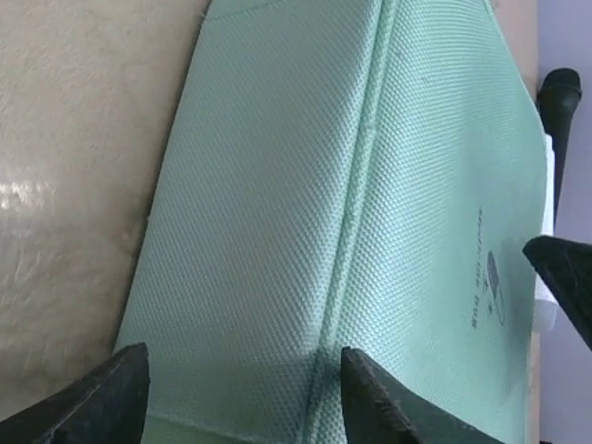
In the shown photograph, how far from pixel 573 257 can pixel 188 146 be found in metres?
0.18

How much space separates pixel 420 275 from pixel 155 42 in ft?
0.45

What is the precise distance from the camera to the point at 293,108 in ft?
0.59

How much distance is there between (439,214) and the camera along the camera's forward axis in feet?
0.65

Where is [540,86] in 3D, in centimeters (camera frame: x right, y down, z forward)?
(31.5, -17.4, 72.2)

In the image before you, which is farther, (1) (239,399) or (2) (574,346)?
(2) (574,346)

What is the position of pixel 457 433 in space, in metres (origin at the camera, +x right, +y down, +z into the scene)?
(0.026, 0.034, 0.085)

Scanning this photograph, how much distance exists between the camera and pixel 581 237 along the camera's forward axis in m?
0.71

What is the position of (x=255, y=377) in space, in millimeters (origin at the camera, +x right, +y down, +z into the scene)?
(-11, 44, 148)

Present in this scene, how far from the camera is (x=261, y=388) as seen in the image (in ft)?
0.48

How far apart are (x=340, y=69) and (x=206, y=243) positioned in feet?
0.23

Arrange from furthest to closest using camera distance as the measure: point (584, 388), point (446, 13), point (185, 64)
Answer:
point (584, 388)
point (185, 64)
point (446, 13)

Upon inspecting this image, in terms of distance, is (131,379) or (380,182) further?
(380,182)

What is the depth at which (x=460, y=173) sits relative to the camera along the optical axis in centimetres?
21.4

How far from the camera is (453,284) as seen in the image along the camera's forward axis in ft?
0.68

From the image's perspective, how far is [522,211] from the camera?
0.29 metres

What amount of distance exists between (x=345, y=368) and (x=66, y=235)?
10.8cm

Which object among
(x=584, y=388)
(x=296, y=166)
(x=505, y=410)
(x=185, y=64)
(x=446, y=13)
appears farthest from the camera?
(x=584, y=388)

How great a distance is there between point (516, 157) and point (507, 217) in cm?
3.4

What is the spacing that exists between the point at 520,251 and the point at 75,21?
0.775 ft

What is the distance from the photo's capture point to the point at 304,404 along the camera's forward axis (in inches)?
5.50

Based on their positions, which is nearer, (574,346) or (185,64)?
(185,64)

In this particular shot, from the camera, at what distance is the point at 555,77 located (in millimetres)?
696
